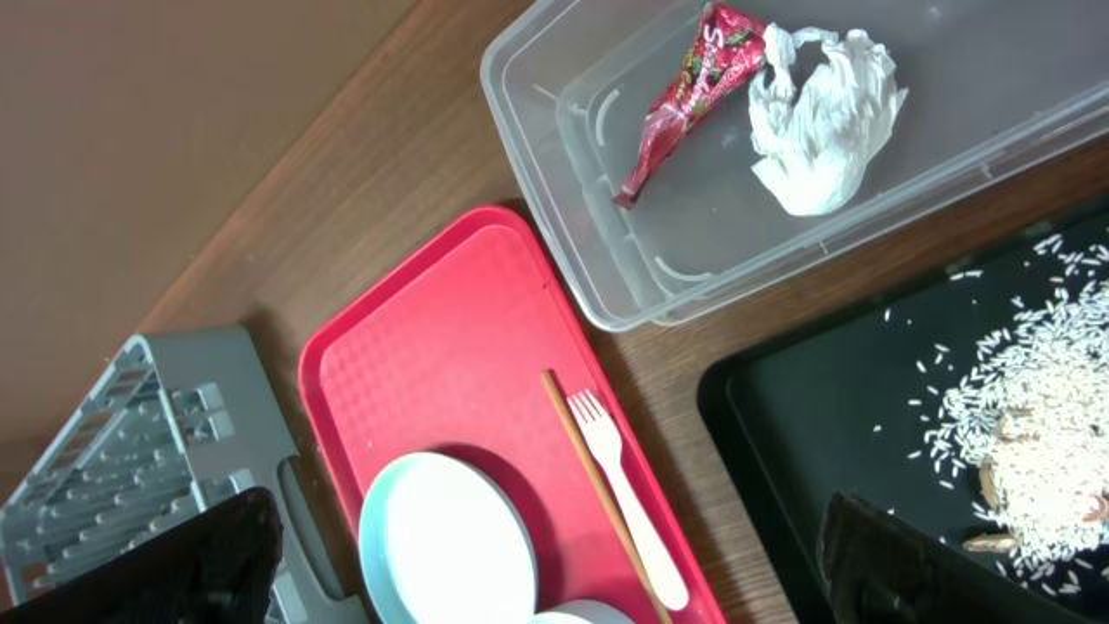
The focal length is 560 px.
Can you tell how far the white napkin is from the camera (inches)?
11.7 inches.
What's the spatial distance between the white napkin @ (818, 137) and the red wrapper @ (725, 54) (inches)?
3.4 inches.
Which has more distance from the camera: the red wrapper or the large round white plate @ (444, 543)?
The large round white plate.
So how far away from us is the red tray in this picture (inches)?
19.1 inches.
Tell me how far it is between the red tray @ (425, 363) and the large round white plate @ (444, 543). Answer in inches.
6.1 inches.
